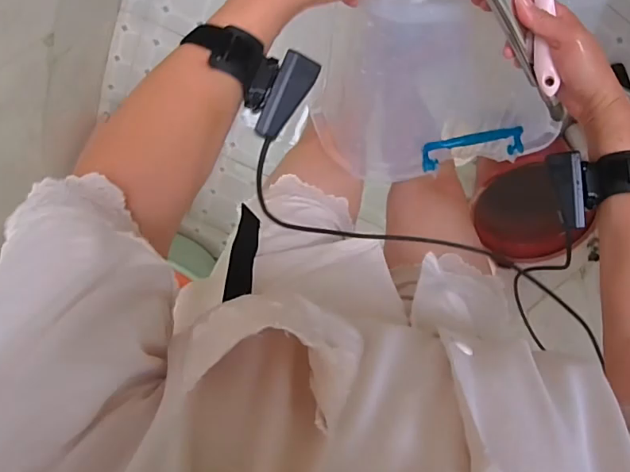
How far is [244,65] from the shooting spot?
32.7cm

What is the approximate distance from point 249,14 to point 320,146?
371mm

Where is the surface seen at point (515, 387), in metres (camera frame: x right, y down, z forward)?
(0.103, 0.083, 0.234)

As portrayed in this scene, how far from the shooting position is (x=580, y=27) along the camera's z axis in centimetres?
36.1

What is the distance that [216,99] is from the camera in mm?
316

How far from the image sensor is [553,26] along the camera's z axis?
0.35 metres

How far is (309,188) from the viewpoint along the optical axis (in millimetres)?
596

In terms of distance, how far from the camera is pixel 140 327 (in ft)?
0.66

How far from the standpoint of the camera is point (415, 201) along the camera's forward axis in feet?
2.23

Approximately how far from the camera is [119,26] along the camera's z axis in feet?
3.77

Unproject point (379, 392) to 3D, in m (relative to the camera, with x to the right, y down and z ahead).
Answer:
(0.030, 0.077, 0.227)

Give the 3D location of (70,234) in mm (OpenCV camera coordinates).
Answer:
(-119, 2, 217)

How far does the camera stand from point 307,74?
353 millimetres
